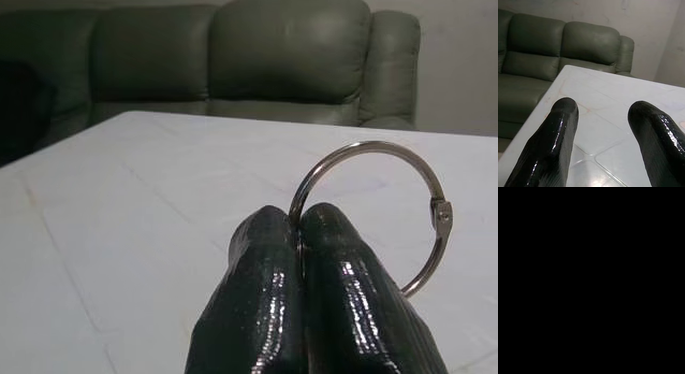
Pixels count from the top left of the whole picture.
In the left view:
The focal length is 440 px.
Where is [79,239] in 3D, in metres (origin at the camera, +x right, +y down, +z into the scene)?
(-0.151, 0.047, 0.390)

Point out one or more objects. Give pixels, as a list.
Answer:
- thin silver metal ring (386, 206)

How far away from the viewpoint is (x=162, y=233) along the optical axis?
0.40 metres

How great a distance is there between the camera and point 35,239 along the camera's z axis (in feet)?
1.28

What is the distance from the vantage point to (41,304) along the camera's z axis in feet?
1.01

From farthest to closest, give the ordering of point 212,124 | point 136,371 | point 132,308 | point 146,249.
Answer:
1. point 212,124
2. point 146,249
3. point 132,308
4. point 136,371

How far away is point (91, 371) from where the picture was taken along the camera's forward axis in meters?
0.25

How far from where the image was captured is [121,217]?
428 mm

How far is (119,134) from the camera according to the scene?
829mm

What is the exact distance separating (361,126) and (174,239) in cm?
104.0

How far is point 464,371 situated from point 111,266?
260 millimetres

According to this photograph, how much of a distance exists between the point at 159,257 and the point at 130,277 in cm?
3.3

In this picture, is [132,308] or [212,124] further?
[212,124]

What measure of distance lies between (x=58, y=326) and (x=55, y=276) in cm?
6.2

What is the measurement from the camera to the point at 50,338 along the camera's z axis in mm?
276

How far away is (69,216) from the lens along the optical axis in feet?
1.42

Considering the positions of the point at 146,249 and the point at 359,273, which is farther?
the point at 146,249

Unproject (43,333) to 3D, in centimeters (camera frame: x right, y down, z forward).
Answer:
(-13.1, 9.4, 27.9)
